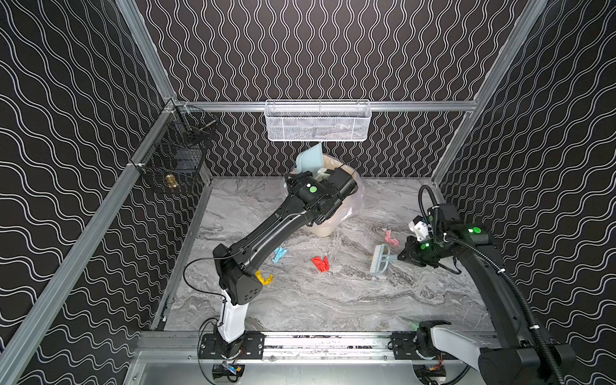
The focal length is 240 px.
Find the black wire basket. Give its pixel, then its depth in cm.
(173, 157), 94.1 cm
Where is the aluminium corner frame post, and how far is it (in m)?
(139, 26), 0.733 m
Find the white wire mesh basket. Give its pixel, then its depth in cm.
(329, 120), 103.9 cm
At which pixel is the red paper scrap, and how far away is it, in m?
(322, 264), 0.911 m
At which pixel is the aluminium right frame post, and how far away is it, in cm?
(526, 21), 72.2 cm
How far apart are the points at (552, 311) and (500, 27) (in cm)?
86.7
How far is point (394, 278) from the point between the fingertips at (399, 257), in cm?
19.0
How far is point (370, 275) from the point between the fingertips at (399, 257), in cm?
19.4
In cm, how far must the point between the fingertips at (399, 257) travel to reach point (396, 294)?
20.1
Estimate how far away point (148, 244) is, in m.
0.809
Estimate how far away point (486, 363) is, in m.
0.449
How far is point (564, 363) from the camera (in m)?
0.374
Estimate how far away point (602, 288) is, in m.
0.532
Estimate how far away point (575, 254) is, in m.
0.586
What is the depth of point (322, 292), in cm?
87.0
